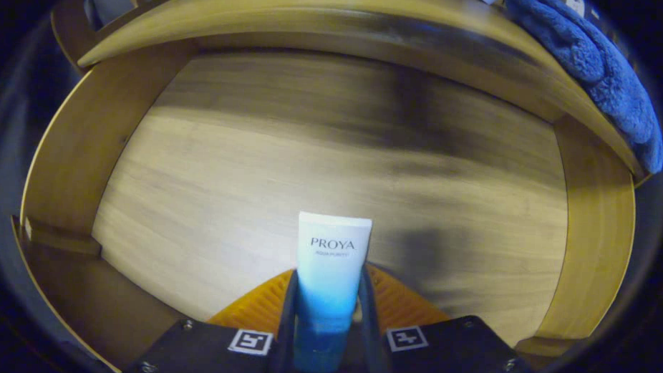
**Question:** Which is closer to the camera if you compare pixel x=437, y=292 and pixel x=273, y=124?
**Answer:** That's pixel x=437, y=292.

**Question:** Which is closer to the camera if you compare pixel x=273, y=55 and pixel x=336, y=197?
**Answer:** That's pixel x=336, y=197.

**Question:** Let me know the depth of pixel x=397, y=219. (in m)
**Answer:** It's roughly 0.166 m from the lens.

**Question:** How far apart, point to point, are pixel x=154, y=154 and pixel x=273, y=124? (in m)
**Answer:** It comes to 0.131 m.

**Question:** Does pixel x=154, y=154 fall at a range of less than 0.3 m from the camera?
**Answer:** Yes.

**Question:** depth of pixel x=225, y=161
(in m)
**Answer:** Around 0.181 m.

